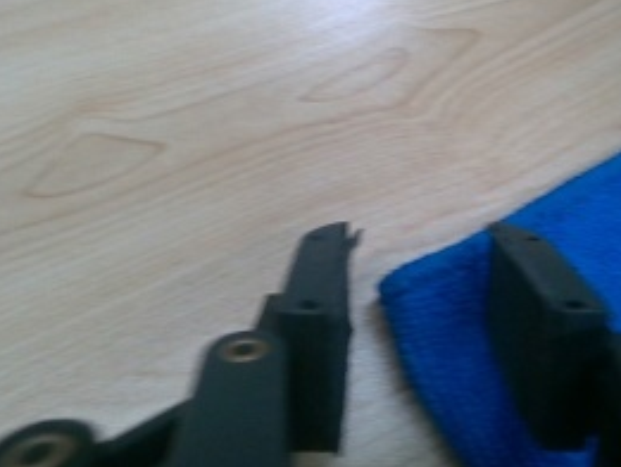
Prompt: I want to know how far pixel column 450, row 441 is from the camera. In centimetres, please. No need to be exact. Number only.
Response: 9

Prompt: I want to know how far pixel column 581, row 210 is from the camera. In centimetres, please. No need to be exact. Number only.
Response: 11

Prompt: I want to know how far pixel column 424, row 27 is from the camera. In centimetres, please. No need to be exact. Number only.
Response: 16

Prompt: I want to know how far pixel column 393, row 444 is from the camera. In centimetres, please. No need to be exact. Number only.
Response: 10

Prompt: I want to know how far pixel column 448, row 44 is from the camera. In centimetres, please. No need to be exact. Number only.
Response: 15

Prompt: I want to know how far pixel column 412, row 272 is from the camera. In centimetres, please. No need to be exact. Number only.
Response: 10

